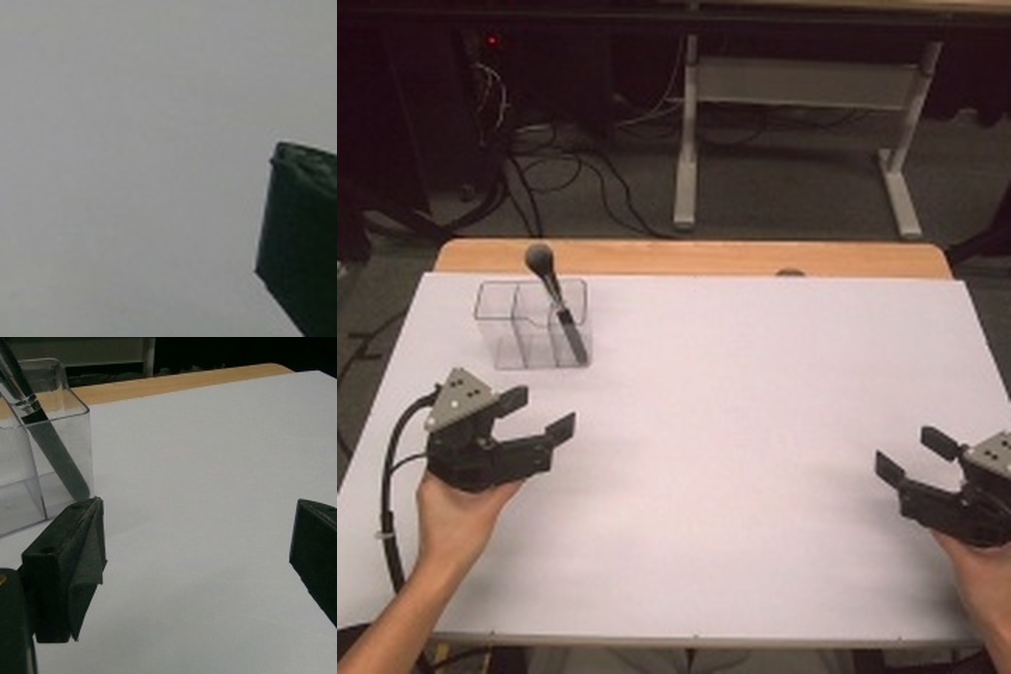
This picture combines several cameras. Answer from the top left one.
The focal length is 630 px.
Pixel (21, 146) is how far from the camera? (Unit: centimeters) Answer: Approximately 23.8 cm.
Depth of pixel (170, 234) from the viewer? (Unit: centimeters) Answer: Roughly 21.1 cm from the viewpoint.
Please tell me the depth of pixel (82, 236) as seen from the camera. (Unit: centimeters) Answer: 20.7 cm, roughly.
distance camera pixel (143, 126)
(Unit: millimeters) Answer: I'd say 254 mm.
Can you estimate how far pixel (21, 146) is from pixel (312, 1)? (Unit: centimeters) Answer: Just about 17.7 cm.
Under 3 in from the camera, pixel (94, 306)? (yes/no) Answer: No.
